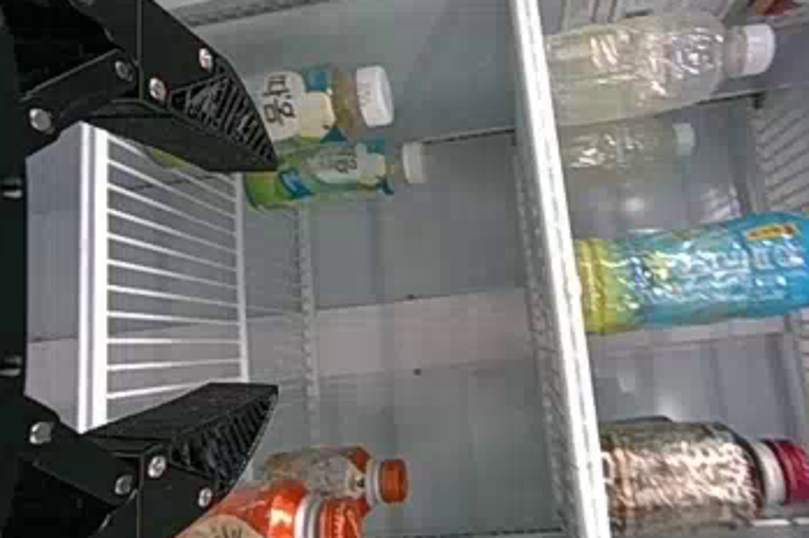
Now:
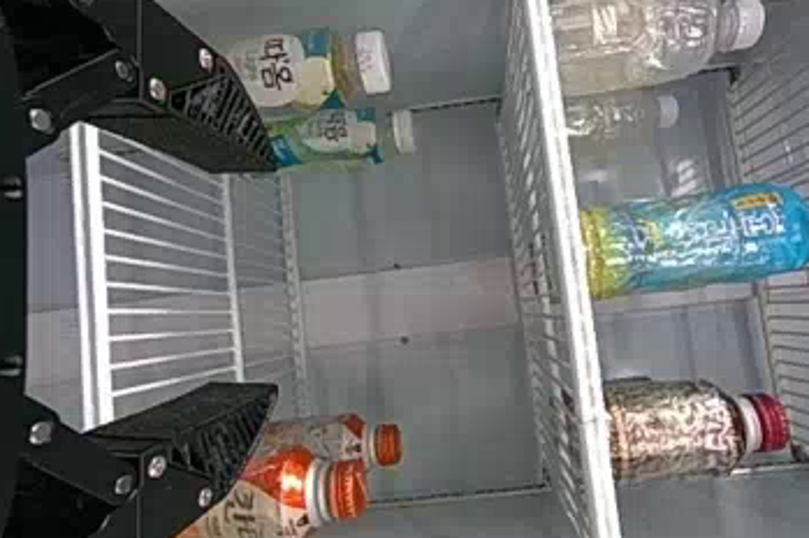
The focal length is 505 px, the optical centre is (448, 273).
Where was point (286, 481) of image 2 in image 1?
[275, 517]
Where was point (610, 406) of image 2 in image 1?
[614, 449]
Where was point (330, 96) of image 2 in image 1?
[331, 130]
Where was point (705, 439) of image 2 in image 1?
[719, 488]
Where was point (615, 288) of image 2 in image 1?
[620, 323]
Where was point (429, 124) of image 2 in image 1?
[445, 155]
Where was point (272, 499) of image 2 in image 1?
[259, 536]
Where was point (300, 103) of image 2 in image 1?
[301, 137]
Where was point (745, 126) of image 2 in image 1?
[772, 153]
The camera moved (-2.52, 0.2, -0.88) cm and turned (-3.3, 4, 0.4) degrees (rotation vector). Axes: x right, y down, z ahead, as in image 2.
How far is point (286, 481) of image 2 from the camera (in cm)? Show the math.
Match in image 1: (275, 517)
Lens distortion: small
Corrected for the turn = (275, 517) rotated by (3.3, -4, -0.4) degrees = (241, 489)
Disparity in x = 241 - 286 = -45 px
Pixels from centre = 241 - 448 = -207 px
Depth = (focal length · move right - pixels from centre · move ahead) / disparity = (505 · (-2.52) - (-207) · (-0.88)) / (-45) = (-1272.6 - 182.16) / (-45) = -1454.76 / (-45) = 32.3 cm
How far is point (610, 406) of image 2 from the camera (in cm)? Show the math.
Match in image 1: (614, 449)
Lens distortion: small
Corrected for the turn = (614, 449) rotated by (3.3, -4, -0.4) degrees = (574, 413)
Disparity in x = 574 - 610 = -36 px
Pixels from centre = 574 - 448 = 126 px
Depth = (focal length · move right - pixels from centre · move ahead) / disparity = (505 · (-2.52) - 126 · (-0.88)) / (-36) = (-1272.6 - (-110.88)) / (-36) = -1161.72 / (-36) = 32.3 cm
